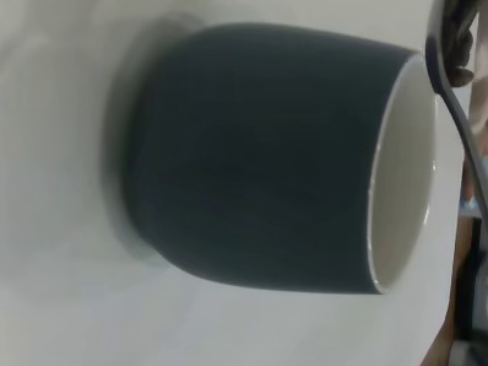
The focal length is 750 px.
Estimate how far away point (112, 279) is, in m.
0.27
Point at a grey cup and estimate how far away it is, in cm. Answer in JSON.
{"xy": [270, 157], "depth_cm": 23.8}
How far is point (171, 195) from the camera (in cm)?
26.1
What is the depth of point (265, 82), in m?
0.24
